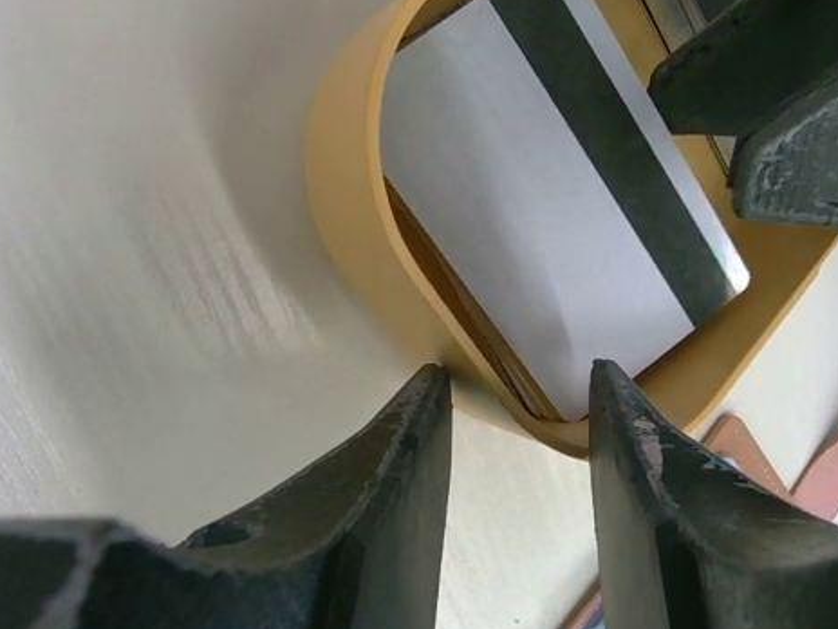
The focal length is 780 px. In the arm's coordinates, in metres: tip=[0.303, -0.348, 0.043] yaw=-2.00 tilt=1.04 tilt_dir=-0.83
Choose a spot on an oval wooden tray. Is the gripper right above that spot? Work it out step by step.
Oval wooden tray: at (689, 382)
Going straight down, the gripper lands at: (519, 378)
Offset right in the picture: about 0.046 m
Offset up in the picture: about -0.003 m
Picture right, in the arm's axes = (cos(yaw), sin(yaw)) = (cos(-2.00), sin(-2.00)) = (-0.416, -0.909)
Picture up, in the arm's axes = (-sin(yaw), cos(yaw)) = (0.909, -0.416)
Move = offset right * picture right + offset up * picture up = 0.046 * (-0.416, -0.909) + (-0.003) * (0.909, -0.416) = (-0.022, -0.041) m
Target = tip + move = (0.303, -0.348) + (-0.022, -0.041) = (0.281, -0.389) m
Distance to move = sqrt((-0.022)^2 + (-0.041)^2) = 0.047 m
Lined up (within 0.02 m)? 0.047 >= 0.02, so no
